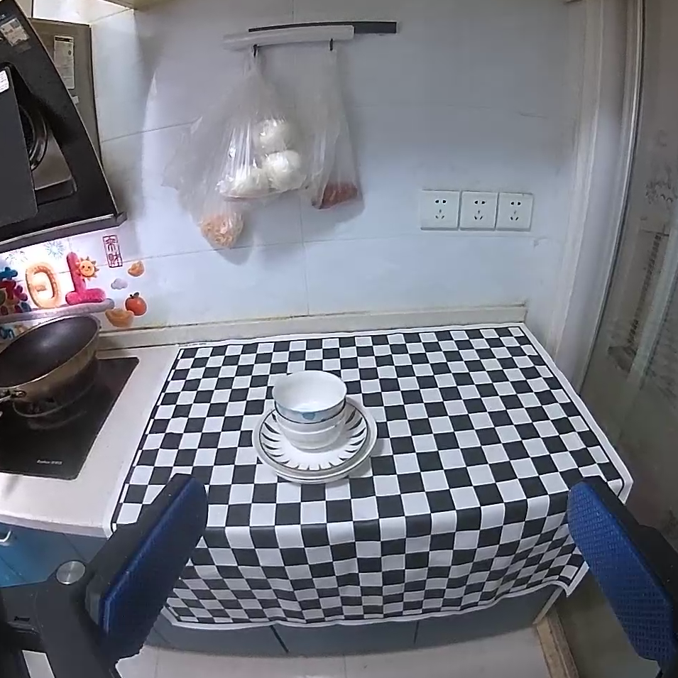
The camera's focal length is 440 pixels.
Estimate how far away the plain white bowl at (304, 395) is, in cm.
62.1
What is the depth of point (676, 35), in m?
0.467
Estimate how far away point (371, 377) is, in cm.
83.9
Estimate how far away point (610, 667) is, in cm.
69.3
